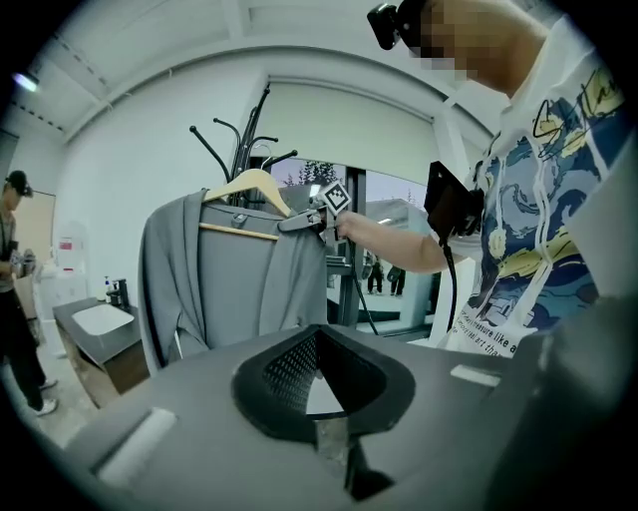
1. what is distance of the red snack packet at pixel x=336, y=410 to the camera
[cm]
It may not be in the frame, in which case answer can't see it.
can't see it
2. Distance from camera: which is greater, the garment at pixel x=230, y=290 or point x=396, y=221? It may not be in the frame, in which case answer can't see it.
point x=396, y=221
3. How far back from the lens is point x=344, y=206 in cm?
37.8cm
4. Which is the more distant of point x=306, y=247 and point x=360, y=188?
point x=360, y=188
